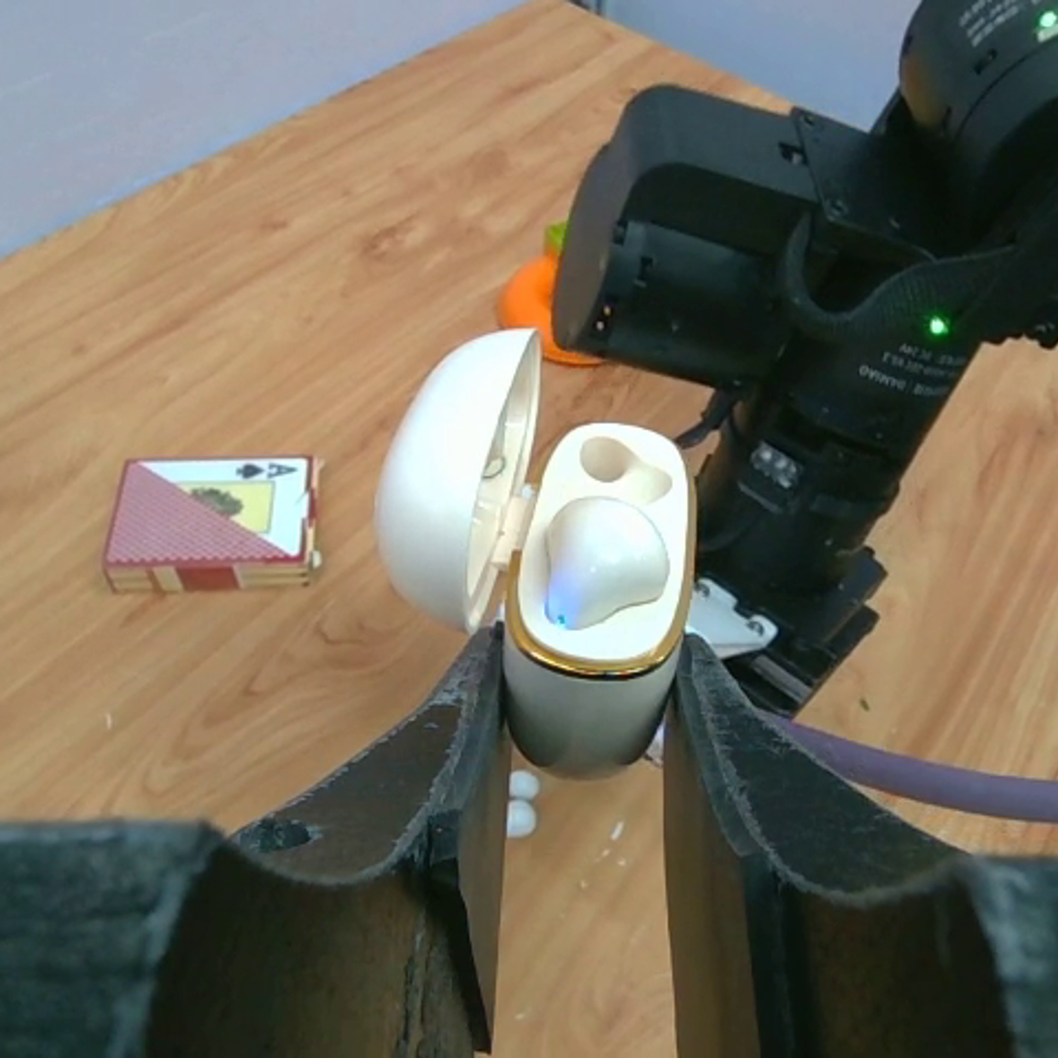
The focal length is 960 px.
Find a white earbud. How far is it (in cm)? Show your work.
Position in the image: (607, 549)
Edge pixels: (607, 497), (607, 618)
Size in pixels = 618 - 497 = 121 px
Actual size ≈ 1.5 cm
Depth = focal length * actual size / size in pixels = 960 * 1.5 / 121 = 11.9 cm
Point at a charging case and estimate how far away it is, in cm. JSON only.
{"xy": [463, 516], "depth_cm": 10.4}
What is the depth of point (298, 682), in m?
0.421
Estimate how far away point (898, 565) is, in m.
0.497
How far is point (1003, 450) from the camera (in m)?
0.558
